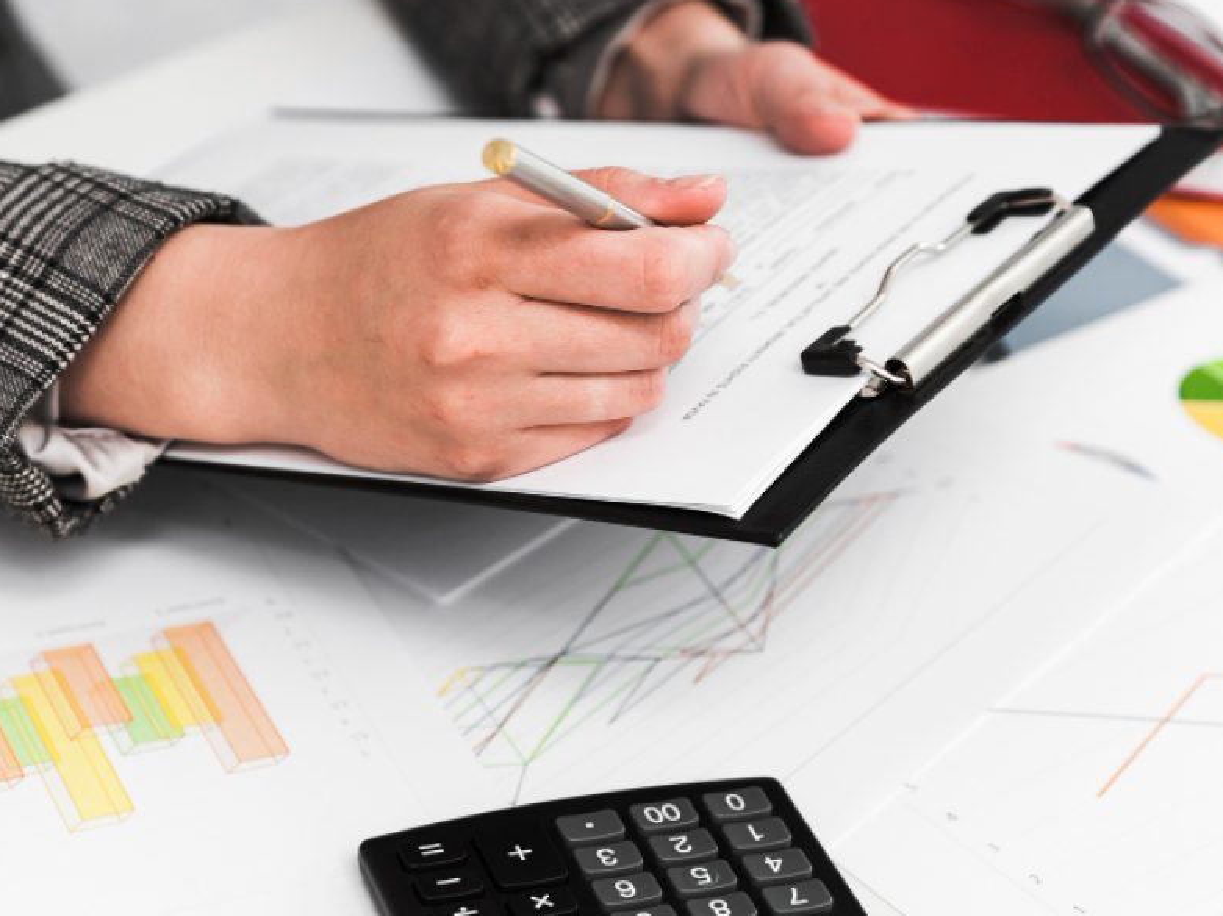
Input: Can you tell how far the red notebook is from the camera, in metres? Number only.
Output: 0.992
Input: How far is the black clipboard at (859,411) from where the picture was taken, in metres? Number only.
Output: 0.749
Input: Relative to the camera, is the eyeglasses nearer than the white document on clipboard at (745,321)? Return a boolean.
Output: false
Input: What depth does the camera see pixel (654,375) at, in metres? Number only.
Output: 0.759
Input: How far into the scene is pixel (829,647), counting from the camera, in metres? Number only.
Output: 0.781
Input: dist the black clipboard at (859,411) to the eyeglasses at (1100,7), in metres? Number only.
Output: 0.302
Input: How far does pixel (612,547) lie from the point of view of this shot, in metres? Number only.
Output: 0.816
